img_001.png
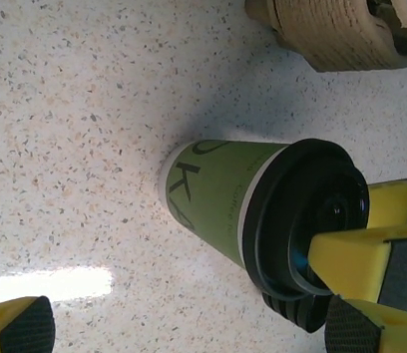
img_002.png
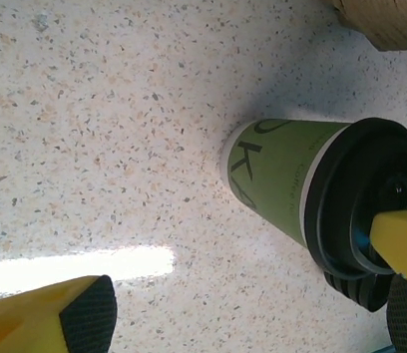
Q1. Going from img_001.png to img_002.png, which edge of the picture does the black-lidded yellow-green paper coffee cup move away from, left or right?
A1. Left.

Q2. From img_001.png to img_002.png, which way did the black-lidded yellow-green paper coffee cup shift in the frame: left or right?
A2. Right.

